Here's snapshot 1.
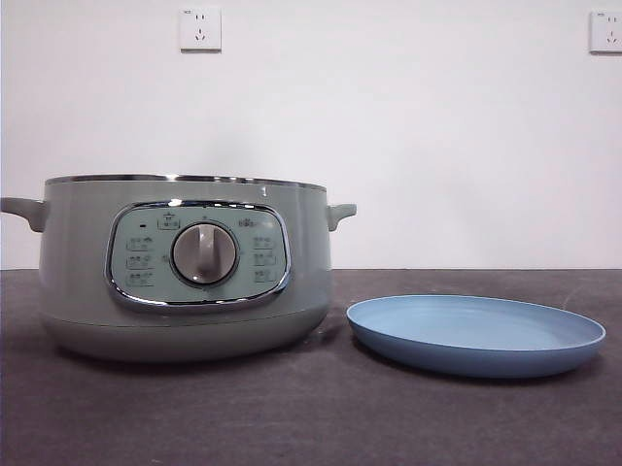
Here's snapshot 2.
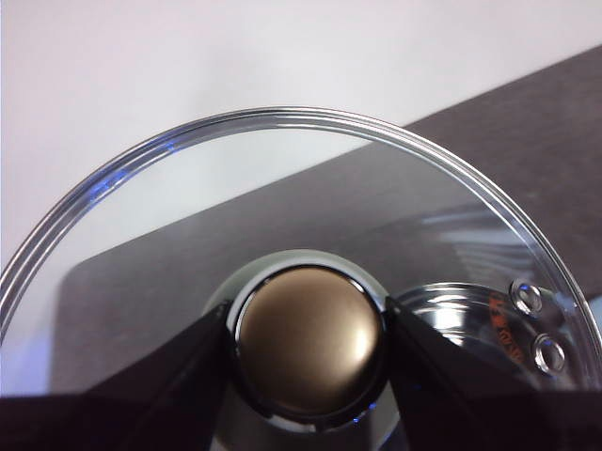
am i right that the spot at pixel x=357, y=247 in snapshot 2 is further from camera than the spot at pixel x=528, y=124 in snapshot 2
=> nope
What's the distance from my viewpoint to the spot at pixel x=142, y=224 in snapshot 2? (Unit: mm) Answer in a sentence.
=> Measured from the camera, the spot at pixel x=142, y=224 in snapshot 2 is 787mm away.
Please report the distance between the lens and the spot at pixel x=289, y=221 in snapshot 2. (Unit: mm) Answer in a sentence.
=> In camera coordinates, the spot at pixel x=289, y=221 in snapshot 2 has a depth of 718mm.
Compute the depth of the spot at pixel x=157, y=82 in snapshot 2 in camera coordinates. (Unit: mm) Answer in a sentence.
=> Seen from the camera, the spot at pixel x=157, y=82 in snapshot 2 lies at a depth of 707mm.
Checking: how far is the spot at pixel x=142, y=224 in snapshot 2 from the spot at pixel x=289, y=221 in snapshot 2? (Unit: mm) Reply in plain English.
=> Straight-line distance, the spot at pixel x=142, y=224 in snapshot 2 to the spot at pixel x=289, y=221 in snapshot 2: 281mm.
